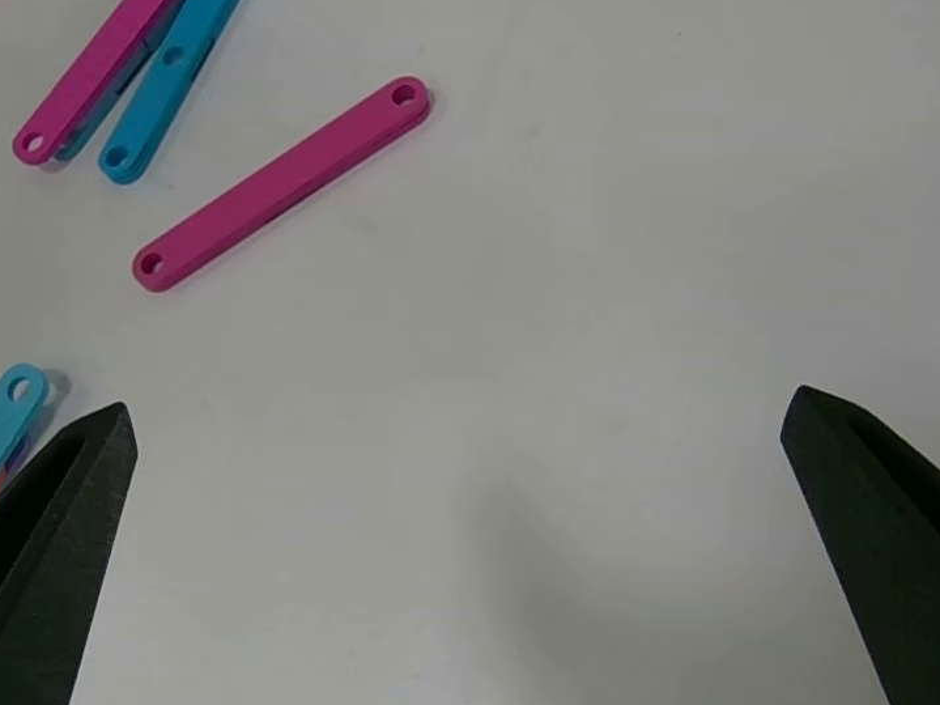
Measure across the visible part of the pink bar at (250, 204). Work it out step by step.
Physical size: about 12.7 cm
Endpoints: (138, 280), (425, 88)
Apparent size = sqrt((425 - 138)^2 + (280 - 88)^2) = 345 px
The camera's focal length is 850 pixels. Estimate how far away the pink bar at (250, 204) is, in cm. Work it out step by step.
Distance = focal length * physical size / apparent size = 850 * 12.7 / 345 = 31.3 cm
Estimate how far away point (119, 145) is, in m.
0.337
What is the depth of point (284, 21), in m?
0.349
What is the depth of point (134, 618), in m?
0.279
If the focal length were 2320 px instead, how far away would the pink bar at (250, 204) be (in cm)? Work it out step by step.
Distance = focal length * physical size / apparent size = 2320 * 12.7 / 345 = 85.4 cm
